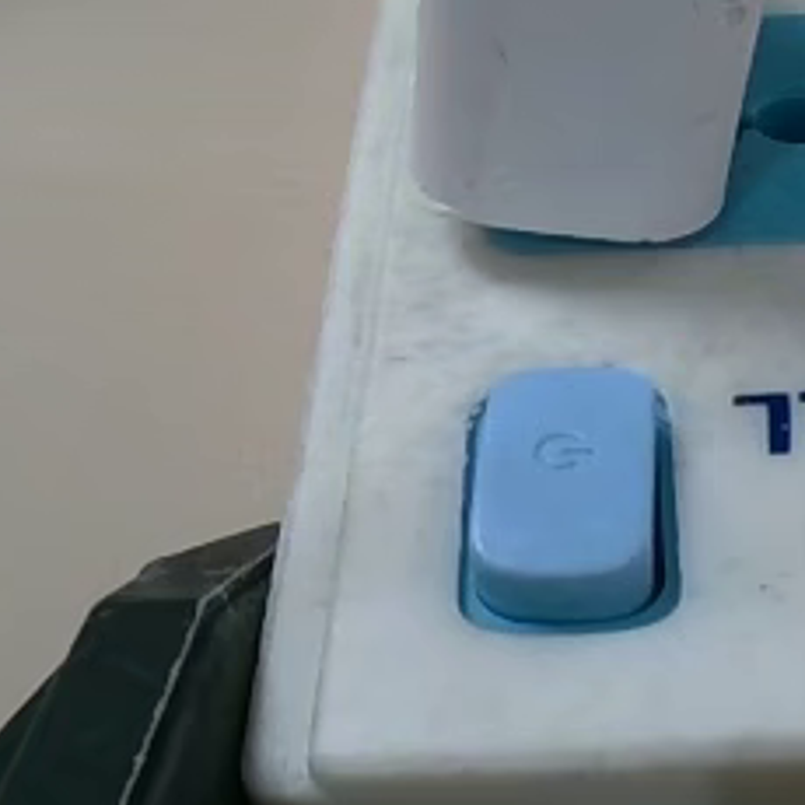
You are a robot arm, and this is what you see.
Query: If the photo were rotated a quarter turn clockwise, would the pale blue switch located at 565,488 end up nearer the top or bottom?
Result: Bottom.
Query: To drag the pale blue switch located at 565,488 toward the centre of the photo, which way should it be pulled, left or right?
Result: Left.
